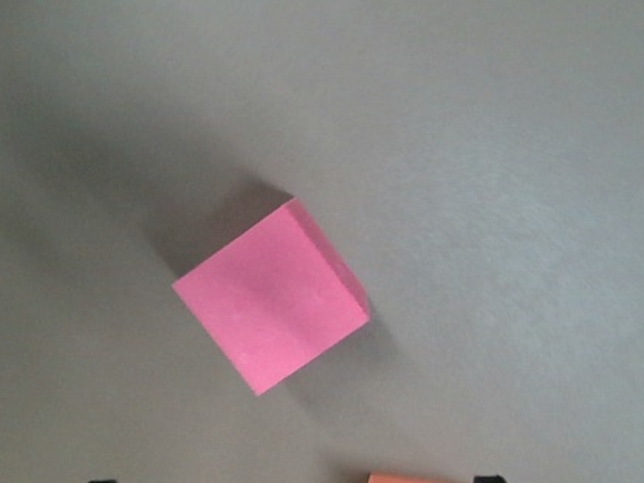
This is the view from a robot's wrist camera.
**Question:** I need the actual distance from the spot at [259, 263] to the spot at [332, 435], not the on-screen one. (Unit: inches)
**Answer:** around 4.8 in

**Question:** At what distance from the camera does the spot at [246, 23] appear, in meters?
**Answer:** around 0.293 m

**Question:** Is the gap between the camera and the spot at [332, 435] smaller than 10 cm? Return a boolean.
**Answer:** false

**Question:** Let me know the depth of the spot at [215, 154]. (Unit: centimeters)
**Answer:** around 30.0 cm

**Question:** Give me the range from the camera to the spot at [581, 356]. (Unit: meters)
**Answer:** around 0.306 m

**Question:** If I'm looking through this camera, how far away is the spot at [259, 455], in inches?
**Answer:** around 12.5 in

